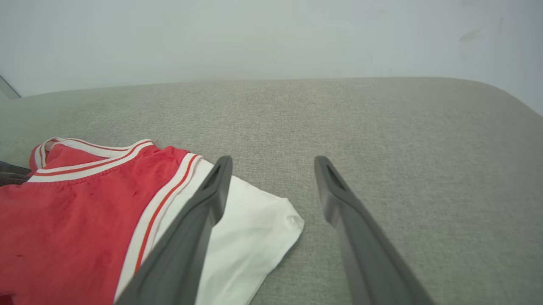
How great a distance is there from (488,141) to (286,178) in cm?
23.0

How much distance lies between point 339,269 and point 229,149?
15.5cm

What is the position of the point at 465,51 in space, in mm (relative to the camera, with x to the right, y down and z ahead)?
(447, -225, 451)

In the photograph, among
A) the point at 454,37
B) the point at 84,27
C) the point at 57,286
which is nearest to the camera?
the point at 57,286

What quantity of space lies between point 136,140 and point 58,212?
0.365 ft

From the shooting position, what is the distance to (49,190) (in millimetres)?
186

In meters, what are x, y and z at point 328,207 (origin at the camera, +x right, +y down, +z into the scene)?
(0.024, 0.024, 0.085)

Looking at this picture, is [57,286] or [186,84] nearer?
[57,286]

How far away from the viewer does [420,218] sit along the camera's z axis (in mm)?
162

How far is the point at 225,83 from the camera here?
383 millimetres

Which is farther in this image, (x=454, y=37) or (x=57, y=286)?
(x=454, y=37)

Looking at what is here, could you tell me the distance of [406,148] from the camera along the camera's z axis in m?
0.216

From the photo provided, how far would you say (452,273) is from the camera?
0.440ft

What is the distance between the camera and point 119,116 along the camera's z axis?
0.308m

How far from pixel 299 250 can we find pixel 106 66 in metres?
0.737

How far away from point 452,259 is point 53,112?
0.575 meters

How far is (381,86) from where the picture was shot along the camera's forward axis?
1.060ft

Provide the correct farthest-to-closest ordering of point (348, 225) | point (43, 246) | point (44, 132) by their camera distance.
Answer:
point (44, 132), point (43, 246), point (348, 225)

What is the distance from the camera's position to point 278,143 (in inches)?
9.17

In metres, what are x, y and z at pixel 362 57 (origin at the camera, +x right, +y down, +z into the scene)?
(0.222, -0.223, 0.492)

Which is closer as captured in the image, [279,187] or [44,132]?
[279,187]

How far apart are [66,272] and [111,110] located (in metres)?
0.271

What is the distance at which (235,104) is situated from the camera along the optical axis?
12.02 inches
